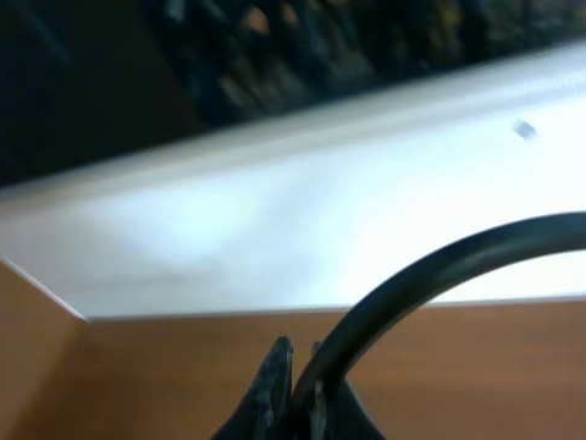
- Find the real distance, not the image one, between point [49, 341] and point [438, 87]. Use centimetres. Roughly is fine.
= 104
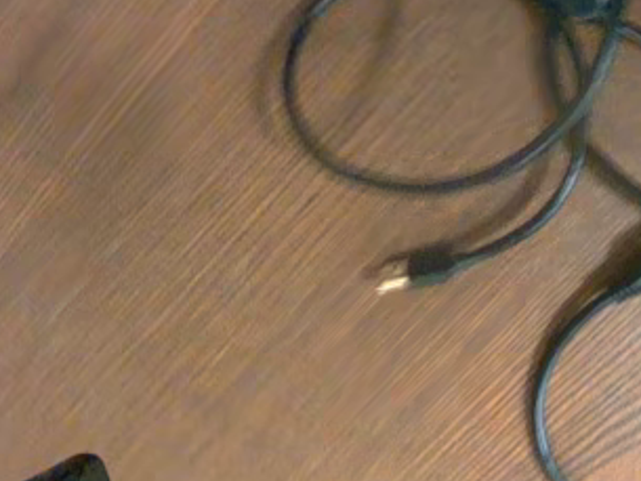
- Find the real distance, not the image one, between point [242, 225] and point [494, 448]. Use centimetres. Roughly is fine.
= 15
